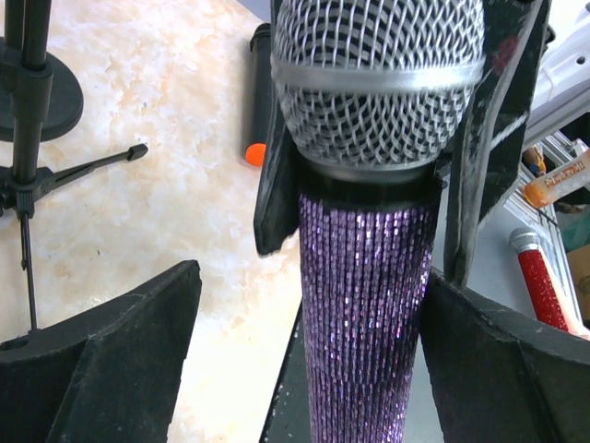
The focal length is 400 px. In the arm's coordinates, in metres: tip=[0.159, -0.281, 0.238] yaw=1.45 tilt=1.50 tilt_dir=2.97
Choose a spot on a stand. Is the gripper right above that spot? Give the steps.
Stand: at (24, 176)
Where the gripper would land: (302, 273)
Error right in the picture ~ -0.129 m
Error up in the picture ~ 0.116 m
Picture right, in the arm's axes = (cos(yaw), sin(yaw)) = (cos(1.45), sin(1.45)) = (0.121, 0.993)
Picture up, in the arm's axes = (-sin(yaw), cos(yaw)) = (-0.993, 0.121)
Move = error right * picture right + error up * picture up = -0.129 * (0.121, 0.993) + 0.116 * (-0.993, 0.121) = (-0.131, -0.114) m
New position = tip + move = (0.159, -0.281) + (-0.131, -0.114) = (0.028, -0.395) m
Distance to move = sqrt((-0.131)**2 + (-0.114)**2) = 0.174 m
Lined up (within 0.02 m)? 0.174 >= 0.02, so no
